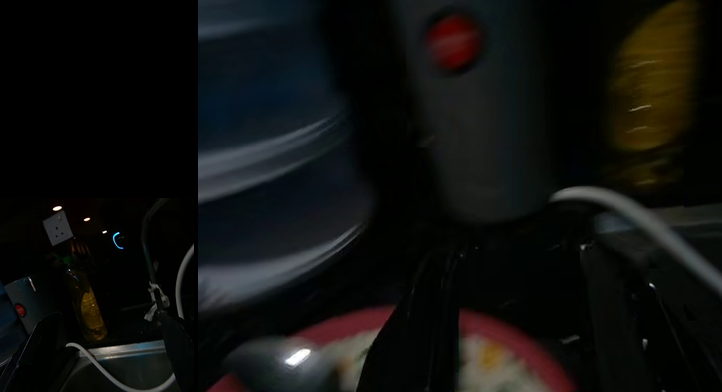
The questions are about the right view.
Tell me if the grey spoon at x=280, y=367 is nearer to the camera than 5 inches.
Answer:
no
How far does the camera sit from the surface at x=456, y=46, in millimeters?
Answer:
338
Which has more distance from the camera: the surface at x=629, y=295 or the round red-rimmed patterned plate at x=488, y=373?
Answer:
round red-rimmed patterned plate at x=488, y=373
